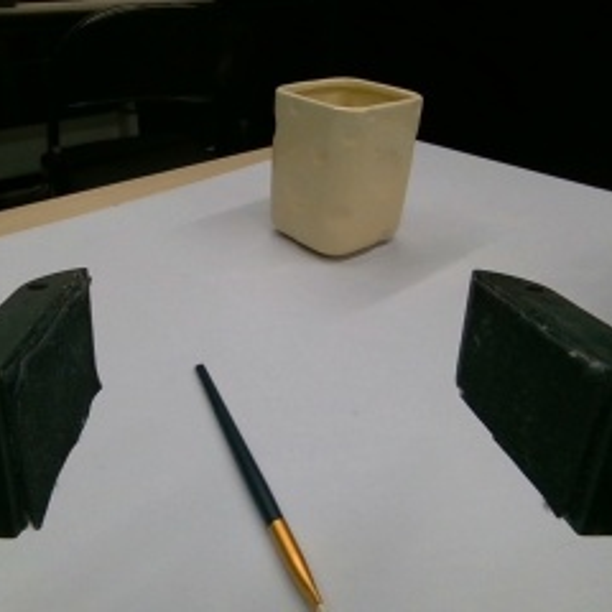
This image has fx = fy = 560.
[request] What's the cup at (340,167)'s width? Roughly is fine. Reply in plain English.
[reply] Something like 4 in.
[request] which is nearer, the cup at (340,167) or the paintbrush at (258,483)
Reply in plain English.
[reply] Going with the paintbrush.
